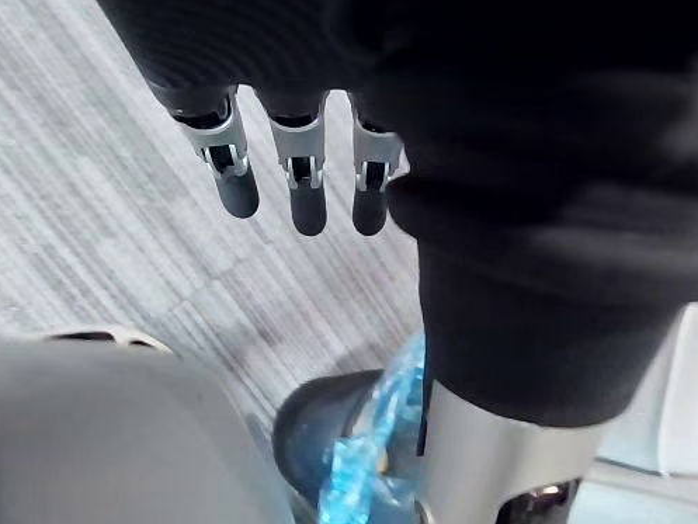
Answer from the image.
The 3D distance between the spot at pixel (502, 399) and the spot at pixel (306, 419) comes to 45.9 centimeters.
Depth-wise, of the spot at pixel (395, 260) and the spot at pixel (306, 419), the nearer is the spot at pixel (306, 419).
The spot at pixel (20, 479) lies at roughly 14.3 centimeters from the camera.
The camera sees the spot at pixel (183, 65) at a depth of 7.5 centimeters.
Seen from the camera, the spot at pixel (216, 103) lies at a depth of 11.0 centimeters.
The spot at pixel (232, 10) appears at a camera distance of 5.9 centimeters.
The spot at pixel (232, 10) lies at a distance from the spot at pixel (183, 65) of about 2.0 centimeters.
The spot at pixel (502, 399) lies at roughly 6.0 centimeters from the camera.
